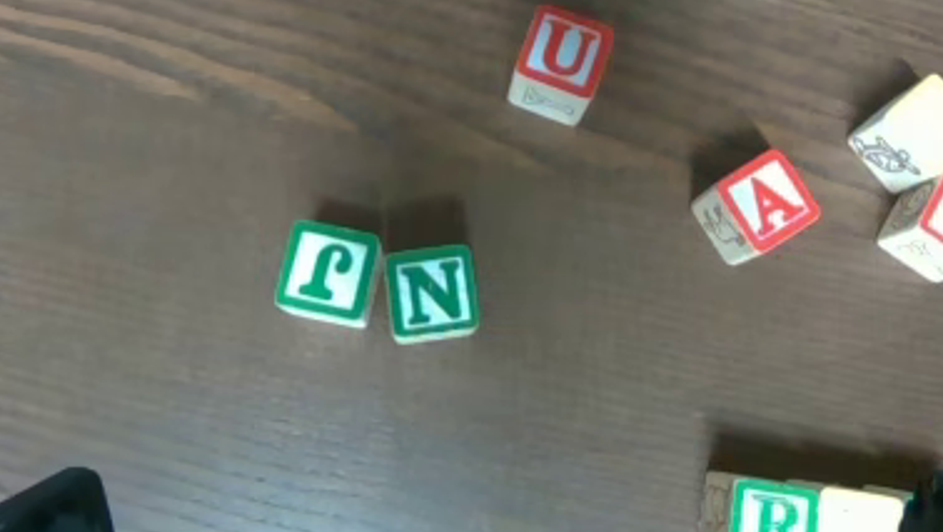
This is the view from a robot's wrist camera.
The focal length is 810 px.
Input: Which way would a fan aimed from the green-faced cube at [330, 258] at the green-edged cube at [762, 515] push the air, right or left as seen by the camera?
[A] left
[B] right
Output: B
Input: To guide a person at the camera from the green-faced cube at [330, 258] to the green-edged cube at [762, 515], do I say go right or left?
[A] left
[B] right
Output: B
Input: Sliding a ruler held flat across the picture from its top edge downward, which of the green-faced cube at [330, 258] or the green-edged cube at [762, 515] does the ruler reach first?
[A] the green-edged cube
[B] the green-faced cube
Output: B
